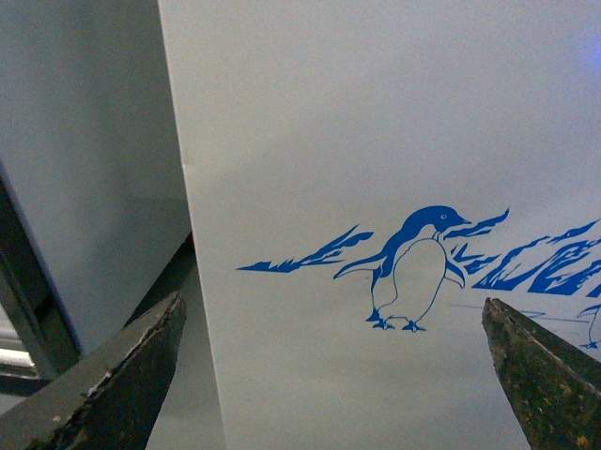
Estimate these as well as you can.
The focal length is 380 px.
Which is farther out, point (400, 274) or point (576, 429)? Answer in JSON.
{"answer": "point (400, 274)"}
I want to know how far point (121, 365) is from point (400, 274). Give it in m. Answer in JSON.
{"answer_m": 0.238}
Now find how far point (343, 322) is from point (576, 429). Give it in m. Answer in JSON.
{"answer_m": 0.238}
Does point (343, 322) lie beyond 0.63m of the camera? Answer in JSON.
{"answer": false}
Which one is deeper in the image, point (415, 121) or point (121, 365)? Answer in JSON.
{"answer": "point (415, 121)"}
